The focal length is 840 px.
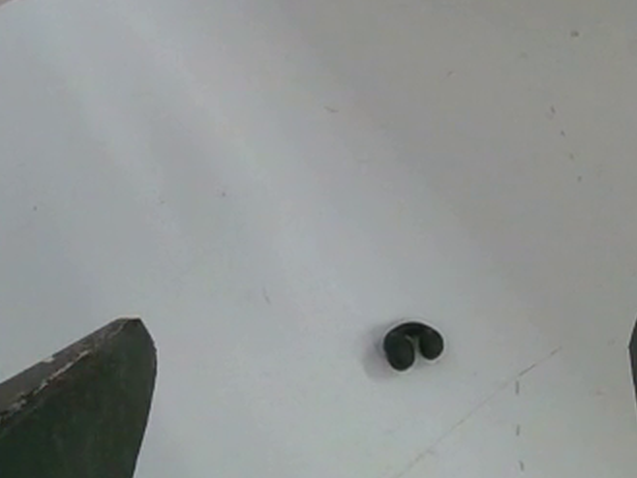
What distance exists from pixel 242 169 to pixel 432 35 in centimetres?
13.6

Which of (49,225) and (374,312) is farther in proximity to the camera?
(49,225)

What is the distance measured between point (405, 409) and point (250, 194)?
0.14 m

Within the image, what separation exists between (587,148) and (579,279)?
7.7 cm

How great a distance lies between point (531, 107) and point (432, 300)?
12.7cm

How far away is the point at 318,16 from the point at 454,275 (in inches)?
7.75

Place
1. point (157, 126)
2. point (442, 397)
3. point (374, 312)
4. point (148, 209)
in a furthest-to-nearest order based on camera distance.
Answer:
1. point (157, 126)
2. point (148, 209)
3. point (374, 312)
4. point (442, 397)

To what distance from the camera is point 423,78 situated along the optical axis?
0.46 meters

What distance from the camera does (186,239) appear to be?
0.43 m

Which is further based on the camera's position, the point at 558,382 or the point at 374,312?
the point at 374,312

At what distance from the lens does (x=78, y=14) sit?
54.0cm

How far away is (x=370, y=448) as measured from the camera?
1.184ft

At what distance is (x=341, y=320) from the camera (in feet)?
1.30

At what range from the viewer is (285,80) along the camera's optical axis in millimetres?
480

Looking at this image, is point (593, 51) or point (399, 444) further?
point (593, 51)

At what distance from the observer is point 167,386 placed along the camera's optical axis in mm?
393

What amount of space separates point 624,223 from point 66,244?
0.28 meters

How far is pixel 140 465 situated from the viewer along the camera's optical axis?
0.38 metres

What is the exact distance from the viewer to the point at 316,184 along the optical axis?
17.25 inches

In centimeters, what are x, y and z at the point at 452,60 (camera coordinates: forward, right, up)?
(46.7, 7.6, 10.1)

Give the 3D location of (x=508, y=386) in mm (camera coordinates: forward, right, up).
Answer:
(363, 84, -65)

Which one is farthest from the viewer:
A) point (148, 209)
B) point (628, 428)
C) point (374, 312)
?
point (148, 209)

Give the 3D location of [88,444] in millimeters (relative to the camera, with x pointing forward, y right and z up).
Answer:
(124, -33, -30)
